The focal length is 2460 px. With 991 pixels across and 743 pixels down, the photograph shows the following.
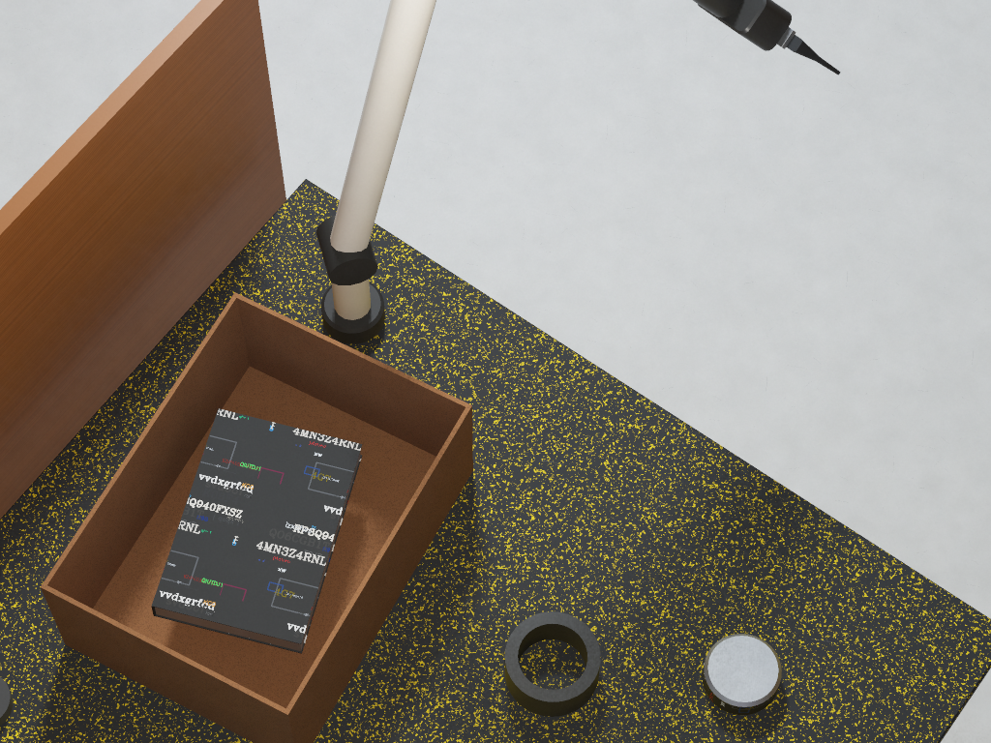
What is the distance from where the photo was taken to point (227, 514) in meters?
2.687

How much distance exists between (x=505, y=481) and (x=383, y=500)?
0.142 meters

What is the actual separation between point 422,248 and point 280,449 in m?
1.021

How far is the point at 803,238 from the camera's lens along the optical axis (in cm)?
371.1

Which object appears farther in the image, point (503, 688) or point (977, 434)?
point (977, 434)

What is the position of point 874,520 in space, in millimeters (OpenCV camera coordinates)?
(540, 213, 3500)

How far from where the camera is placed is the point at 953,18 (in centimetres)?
389.4

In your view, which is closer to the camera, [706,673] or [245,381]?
[706,673]

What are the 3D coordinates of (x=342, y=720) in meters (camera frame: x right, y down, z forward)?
(-0.168, 0.382, 2.689)

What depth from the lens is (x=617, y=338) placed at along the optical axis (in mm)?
3632

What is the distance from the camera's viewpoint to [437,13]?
3896 millimetres

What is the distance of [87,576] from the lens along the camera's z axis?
2682mm

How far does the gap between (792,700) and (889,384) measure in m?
0.993

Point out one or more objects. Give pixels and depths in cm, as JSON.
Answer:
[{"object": "book", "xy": [257, 531], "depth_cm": 268.0}]

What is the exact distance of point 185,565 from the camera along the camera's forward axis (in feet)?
8.721

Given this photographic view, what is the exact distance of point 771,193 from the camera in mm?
3746

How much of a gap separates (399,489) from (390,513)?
0.032m
